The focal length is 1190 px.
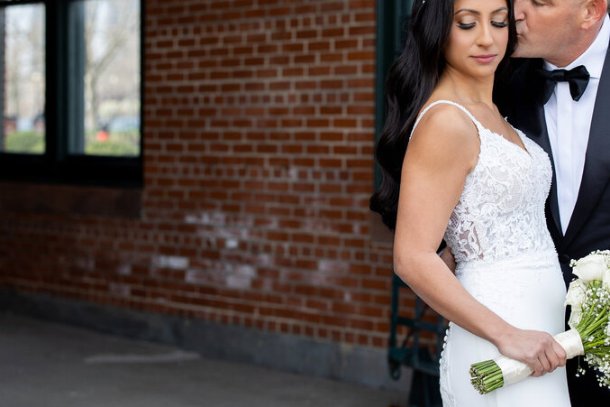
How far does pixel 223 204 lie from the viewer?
8038 mm

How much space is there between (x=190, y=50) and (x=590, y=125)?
17.6 ft

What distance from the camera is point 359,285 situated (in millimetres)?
7232

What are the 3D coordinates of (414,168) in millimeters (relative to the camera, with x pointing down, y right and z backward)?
(-87, 270, -2923)

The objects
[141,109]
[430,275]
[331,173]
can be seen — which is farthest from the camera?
[141,109]

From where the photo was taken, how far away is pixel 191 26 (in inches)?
323

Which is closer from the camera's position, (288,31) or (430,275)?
(430,275)

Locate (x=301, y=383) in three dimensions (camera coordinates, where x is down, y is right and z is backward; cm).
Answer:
(111, -2, -736)

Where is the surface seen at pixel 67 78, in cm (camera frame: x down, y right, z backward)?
(-100, -191, -948)

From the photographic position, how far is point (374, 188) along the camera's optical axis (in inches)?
269

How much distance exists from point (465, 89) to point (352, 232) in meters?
4.19

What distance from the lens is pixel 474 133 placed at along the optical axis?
9.73 ft

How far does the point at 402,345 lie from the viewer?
22.3ft

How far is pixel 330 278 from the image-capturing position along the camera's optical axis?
7376mm

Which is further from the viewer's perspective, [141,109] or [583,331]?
[141,109]

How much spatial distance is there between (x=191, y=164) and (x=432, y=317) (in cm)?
232

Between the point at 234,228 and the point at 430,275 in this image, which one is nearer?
the point at 430,275

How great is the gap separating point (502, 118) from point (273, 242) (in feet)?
15.1

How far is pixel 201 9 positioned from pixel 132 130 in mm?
1313

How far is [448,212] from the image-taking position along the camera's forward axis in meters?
2.94

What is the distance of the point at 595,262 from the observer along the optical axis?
2924 mm

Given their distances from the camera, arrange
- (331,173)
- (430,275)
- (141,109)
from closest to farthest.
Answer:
(430,275) → (331,173) → (141,109)

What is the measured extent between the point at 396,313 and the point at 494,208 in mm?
3473
